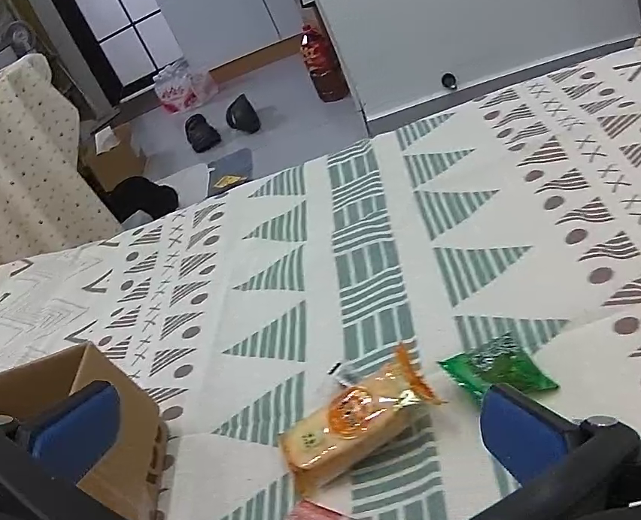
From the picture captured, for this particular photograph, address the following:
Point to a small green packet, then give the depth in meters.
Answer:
(497, 364), 0.297 meters

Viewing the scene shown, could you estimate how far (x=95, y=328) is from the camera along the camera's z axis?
0.570 metres

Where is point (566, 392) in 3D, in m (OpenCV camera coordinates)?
(0.142, 0.077, 0.295)

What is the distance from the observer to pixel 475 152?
0.523m

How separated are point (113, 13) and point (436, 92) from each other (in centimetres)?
227.2

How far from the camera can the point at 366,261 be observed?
1.539 feet

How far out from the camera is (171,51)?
3.042m

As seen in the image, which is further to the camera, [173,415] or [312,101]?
[312,101]

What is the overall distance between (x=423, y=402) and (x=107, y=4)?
3289 millimetres

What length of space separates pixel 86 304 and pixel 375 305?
0.366 meters

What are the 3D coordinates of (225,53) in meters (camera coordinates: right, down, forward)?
(-0.470, -1.030, 2.644)

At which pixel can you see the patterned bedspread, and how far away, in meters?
[622, 236], 0.365 meters

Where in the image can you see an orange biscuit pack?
[354, 421]

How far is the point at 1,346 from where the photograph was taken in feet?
2.040

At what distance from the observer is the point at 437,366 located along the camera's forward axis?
1.143 ft

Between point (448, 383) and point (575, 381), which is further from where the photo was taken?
point (448, 383)

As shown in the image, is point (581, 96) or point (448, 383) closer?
point (448, 383)

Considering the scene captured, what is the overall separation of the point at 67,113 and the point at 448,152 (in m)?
0.790

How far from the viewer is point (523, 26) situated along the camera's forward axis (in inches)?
56.12

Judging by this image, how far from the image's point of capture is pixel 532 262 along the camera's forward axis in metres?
0.386
